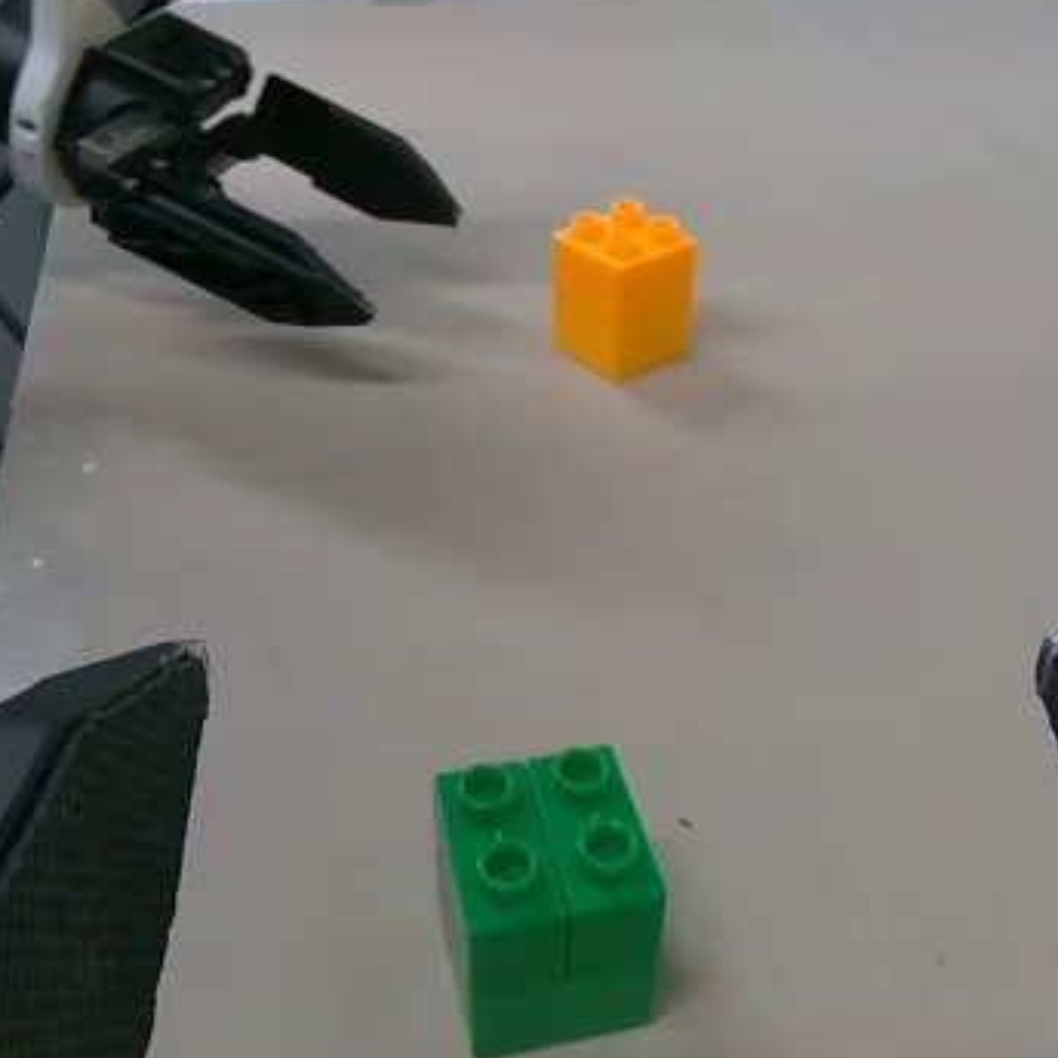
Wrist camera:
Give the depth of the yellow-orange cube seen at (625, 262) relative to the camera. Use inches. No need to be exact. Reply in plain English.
13 inches from the camera.
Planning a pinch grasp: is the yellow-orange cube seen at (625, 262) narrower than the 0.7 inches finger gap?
No
